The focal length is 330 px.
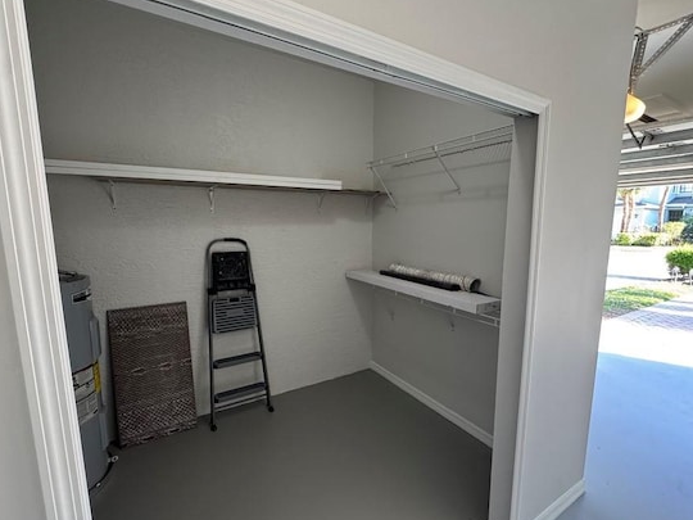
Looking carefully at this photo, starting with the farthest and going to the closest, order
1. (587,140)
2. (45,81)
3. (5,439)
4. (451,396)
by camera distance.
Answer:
1. (451,396)
2. (45,81)
3. (587,140)
4. (5,439)

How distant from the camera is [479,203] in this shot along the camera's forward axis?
227 centimetres

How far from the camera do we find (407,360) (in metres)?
3.03

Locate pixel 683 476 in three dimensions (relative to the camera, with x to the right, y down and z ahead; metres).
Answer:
(2.12, 1.37, 2.01)

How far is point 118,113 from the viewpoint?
226cm

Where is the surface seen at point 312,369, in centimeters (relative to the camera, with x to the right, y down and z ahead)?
(-32, 104, 316)

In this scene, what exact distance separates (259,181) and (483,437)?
2.41 m

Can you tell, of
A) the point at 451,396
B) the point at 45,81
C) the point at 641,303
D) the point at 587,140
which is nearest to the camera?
the point at 587,140

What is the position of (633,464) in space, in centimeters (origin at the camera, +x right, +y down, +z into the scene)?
(190, 135, 213)

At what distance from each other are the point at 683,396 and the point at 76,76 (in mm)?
5381

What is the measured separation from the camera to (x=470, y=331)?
242 centimetres

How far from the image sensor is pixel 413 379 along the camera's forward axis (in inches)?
117

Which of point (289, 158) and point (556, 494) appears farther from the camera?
point (289, 158)

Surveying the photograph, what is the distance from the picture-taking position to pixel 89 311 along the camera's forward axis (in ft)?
6.32

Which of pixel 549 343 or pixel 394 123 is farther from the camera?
pixel 394 123

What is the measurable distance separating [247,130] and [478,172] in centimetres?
176

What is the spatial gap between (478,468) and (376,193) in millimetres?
2227

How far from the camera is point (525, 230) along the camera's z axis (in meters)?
1.41

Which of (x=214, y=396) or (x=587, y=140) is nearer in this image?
(x=587, y=140)

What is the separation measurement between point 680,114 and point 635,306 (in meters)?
3.82

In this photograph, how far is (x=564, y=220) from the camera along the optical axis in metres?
1.47

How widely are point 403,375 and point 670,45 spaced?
308cm

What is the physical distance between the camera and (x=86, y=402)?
190 centimetres
